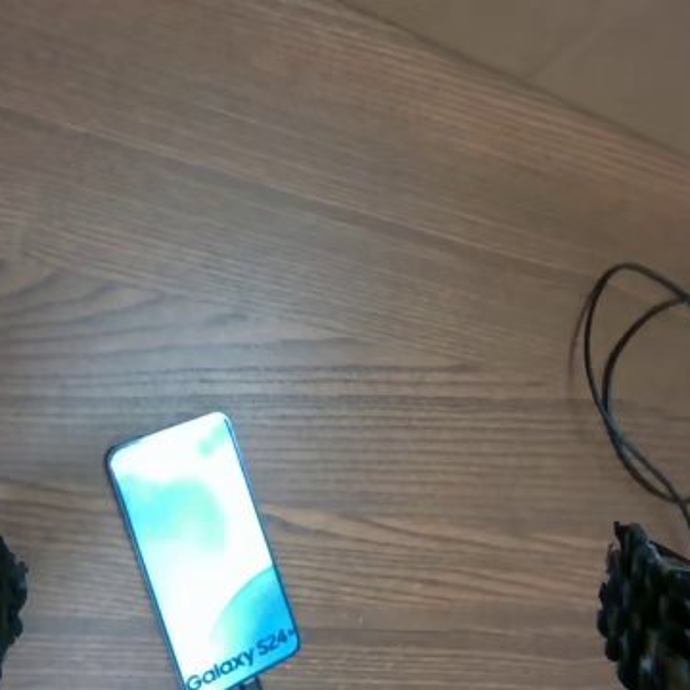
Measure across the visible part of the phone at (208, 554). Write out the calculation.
Real size: about 7.5 cm
Opposite edges: (144, 577), (265, 535)
Size in pixels = sqrt((265 - 144)^2 + (577 - 535)^2) = 128 px
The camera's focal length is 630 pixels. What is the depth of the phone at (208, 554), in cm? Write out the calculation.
Depth = focal length * real size / size in pixels = 630 * 7.5 / 128 = 36.9 cm
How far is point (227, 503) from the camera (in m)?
0.380
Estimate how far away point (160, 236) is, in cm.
39.5
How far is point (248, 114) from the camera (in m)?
0.431
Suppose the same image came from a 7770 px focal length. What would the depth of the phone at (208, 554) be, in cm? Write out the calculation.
Depth = focal length * real size / size in pixels = 7770 * 7.5 / 128 = 455.3 cm
